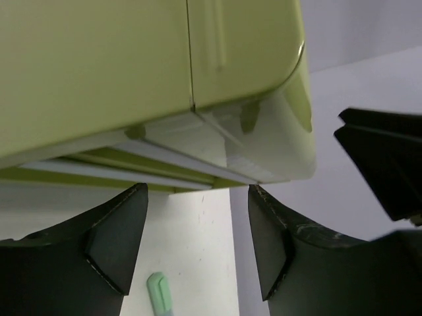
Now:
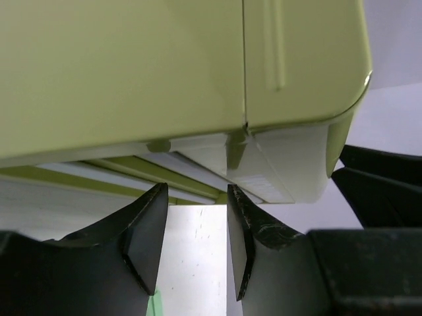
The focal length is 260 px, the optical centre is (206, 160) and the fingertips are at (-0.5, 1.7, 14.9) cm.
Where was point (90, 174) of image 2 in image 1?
[74, 170]
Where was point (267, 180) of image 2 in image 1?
[247, 159]
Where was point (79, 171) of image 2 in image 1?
[62, 167]
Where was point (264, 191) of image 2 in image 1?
[251, 171]
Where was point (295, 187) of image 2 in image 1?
[279, 164]
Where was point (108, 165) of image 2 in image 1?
[90, 159]
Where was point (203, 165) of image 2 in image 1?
[182, 151]
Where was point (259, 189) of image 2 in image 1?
[246, 169]
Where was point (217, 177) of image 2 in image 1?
[202, 162]
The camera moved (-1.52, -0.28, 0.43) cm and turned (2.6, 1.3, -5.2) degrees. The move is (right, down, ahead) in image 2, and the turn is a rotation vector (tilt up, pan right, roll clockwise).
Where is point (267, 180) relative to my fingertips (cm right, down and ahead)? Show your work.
Same point in image 1: (247, 159)
Lens distortion: small
Corrected for the turn = (247, 159) rotated by (-2.6, -1.3, 5.2) degrees = (240, 174)
Shift in x = 240 − 267 = -27 px
Pixels from centre = 240 − 206 = 34 px
Depth = (focal length × move right − pixels from centre × move ahead) ÷ shift = (260 × (-1.52) − 34 × 0.43) ÷ (-27) = (-395.2 − 14.62) ÷ (-27) = -409.82 ÷ (-27) = 15.2 cm
Right of the camera = (x − centre x) × depth ÷ focal length = (267 − 206) × 15.2 ÷ 260 = 3.6 cm
Down from the camera = (y − centre y) × depth ÷ focal length = (180 − 160) × 15.2 ÷ 260 = 1.2 cm
Offset = (right, down, depth) − fingertips = (3.6, 1.2, 15.2) − (-0.5, 1.7, 14.9) = (4.1, -0.5, 0.3) cm
Is that point where the fingertips would close? maybe
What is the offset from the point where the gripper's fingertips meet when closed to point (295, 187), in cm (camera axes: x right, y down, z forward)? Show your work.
Same point in image 1: (279, 164)
Lens distortion: small
Corrected for the turn = (279, 164) rotated by (-2.6, -1.3, 5.2) degrees = (272, 182)
Shift in x = 272 − 295 = -23 px
Pixels from centre = 272 − 206 = 66 px
Depth = (focal length × move right − pixels from centre × move ahead) ÷ shift = (260 × (-1.52) − 66 × 0.43) ÷ (-23) = (-395.2 − 28.38) ÷ (-23) = -423.58 ÷ (-23) = 18.4 cm
Right of the camera = (x − centre x) × depth ÷ focal length = (295 − 206) × 18.4 ÷ 260 = 6.3 cm
Down from the camera = (y − centre y) × depth ÷ focal length = (187 − 160) × 18.4 ÷ 260 = 1.9 cm
Offset = (right, down, depth) − fingertips = (6.3, 1.9, 18.4) − (-0.5, 1.7, 14.9) = (6.8, 0.2, 3.5) cm
Is that point where the fingertips would close? no
